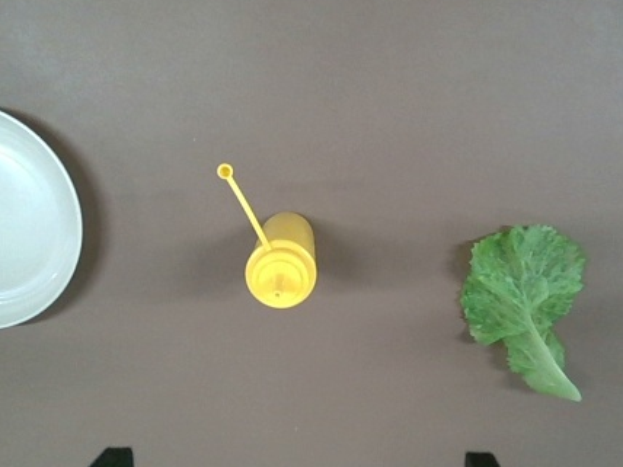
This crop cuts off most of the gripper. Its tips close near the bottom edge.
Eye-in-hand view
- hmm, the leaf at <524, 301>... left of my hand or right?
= right
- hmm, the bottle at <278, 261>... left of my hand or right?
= left
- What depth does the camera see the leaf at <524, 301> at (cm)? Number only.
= 51.0
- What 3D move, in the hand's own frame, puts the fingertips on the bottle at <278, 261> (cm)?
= 2.8 left; 3.5 up; 20.9 forward
